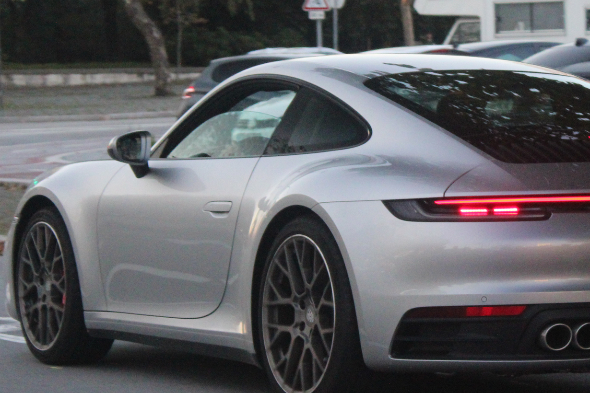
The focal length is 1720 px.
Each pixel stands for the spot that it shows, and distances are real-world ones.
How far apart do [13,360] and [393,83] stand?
8.65 ft

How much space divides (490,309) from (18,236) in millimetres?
3245

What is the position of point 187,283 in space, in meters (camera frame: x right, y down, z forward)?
(-0.45, 0.37, 7.27)

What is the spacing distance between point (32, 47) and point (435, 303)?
6176 cm

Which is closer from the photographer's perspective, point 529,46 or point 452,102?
point 452,102

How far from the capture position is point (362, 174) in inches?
248

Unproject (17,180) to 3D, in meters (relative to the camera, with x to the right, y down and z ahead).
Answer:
(-3.39, -0.20, 21.13)

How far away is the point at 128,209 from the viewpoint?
7652 millimetres

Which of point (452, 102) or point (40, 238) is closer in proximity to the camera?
point (452, 102)

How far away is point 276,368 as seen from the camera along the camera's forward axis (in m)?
6.70

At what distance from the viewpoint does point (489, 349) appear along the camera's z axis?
599 cm

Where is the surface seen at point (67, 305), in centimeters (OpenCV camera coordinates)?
(-106, 50, 803)

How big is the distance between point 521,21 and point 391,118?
2731cm

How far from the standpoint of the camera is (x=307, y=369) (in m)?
6.54

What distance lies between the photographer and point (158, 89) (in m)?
52.0

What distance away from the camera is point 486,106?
671cm

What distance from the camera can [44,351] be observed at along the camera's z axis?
823 centimetres

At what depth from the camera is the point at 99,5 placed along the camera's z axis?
69120 millimetres

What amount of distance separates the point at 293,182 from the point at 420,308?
872mm

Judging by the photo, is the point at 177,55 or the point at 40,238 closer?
the point at 40,238

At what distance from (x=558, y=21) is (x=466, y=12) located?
2.74 meters

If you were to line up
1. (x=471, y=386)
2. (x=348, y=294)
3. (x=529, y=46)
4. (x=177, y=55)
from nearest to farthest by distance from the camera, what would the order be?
(x=348, y=294) < (x=471, y=386) < (x=529, y=46) < (x=177, y=55)

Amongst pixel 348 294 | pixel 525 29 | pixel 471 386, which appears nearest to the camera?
pixel 348 294
